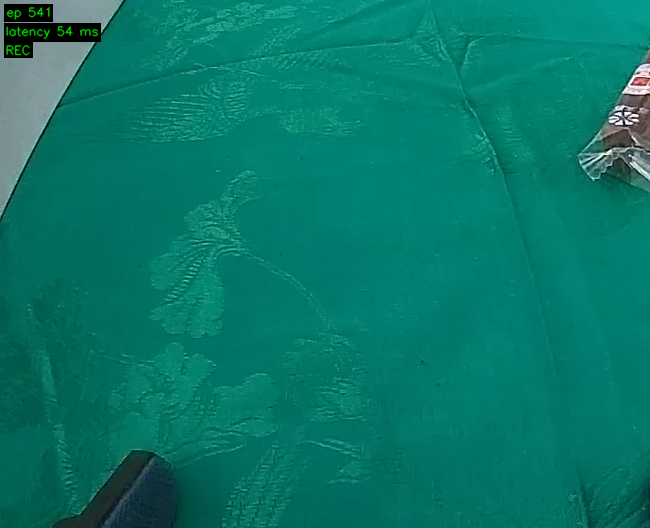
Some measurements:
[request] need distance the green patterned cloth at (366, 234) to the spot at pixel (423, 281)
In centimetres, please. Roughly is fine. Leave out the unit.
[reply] 2
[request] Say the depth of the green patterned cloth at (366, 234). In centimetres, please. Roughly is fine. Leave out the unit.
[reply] 15
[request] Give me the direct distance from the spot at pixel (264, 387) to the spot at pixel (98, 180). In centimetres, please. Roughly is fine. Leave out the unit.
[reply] 10
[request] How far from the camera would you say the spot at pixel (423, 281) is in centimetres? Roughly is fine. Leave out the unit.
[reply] 14
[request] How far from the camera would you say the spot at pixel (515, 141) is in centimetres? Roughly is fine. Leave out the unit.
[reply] 17
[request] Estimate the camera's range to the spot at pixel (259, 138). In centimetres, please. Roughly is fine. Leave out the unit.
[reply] 18
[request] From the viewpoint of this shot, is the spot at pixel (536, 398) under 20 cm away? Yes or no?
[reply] yes
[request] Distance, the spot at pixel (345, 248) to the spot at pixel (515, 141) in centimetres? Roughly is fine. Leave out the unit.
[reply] 7
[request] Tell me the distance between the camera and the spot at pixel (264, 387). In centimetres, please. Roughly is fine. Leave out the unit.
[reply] 13
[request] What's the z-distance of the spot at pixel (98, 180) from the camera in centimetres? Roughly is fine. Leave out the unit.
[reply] 18
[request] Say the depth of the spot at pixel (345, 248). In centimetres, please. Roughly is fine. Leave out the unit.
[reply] 15
